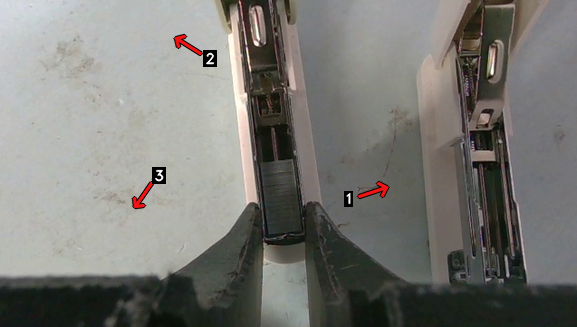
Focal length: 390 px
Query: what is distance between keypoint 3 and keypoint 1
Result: 4.1 in
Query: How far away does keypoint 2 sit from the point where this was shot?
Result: 6.9 in
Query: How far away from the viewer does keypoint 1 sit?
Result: 6.5 in
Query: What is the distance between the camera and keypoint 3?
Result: 6.4 in
